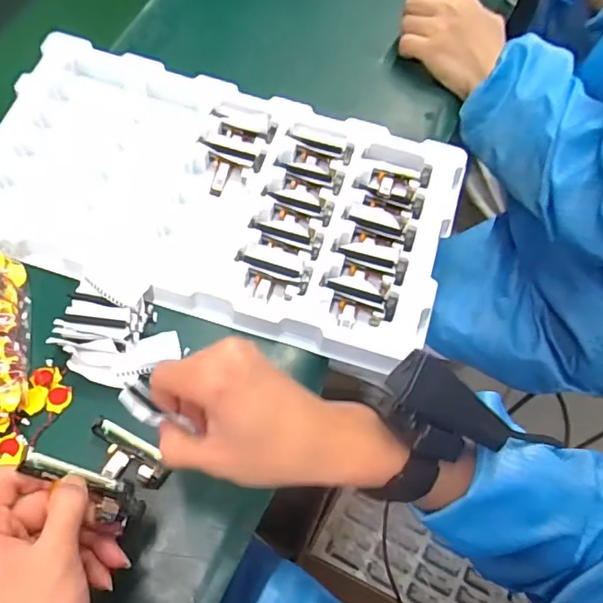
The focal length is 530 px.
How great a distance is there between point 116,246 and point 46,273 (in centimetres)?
6.6

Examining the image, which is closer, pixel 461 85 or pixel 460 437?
pixel 460 437

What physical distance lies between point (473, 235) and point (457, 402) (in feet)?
1.921

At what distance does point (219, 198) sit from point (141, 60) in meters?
0.176

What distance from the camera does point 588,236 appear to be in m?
0.541

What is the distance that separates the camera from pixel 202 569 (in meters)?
0.358

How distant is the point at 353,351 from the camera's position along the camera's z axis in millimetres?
451

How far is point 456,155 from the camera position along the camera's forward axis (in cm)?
58.2

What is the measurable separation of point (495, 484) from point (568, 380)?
1.568 feet

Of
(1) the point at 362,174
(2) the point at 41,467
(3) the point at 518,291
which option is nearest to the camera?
(2) the point at 41,467

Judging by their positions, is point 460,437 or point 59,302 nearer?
point 460,437

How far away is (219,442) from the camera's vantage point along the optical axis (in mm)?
291

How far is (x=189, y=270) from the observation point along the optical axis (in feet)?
1.571

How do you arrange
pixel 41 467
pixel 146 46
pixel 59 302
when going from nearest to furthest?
pixel 41 467 → pixel 59 302 → pixel 146 46

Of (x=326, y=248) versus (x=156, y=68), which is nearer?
(x=326, y=248)

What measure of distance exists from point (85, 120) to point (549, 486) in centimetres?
52.2

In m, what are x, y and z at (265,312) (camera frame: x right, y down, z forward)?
(-0.033, 0.013, 0.461)

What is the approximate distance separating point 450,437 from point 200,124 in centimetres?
40.6

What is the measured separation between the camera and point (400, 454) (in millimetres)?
306

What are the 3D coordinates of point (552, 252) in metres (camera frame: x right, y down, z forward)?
(0.301, -0.049, 0.717)

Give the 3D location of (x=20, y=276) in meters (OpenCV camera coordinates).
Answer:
(-0.243, -0.019, 0.452)

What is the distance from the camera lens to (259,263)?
1.616 feet

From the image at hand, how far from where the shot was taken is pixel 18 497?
10.74 inches
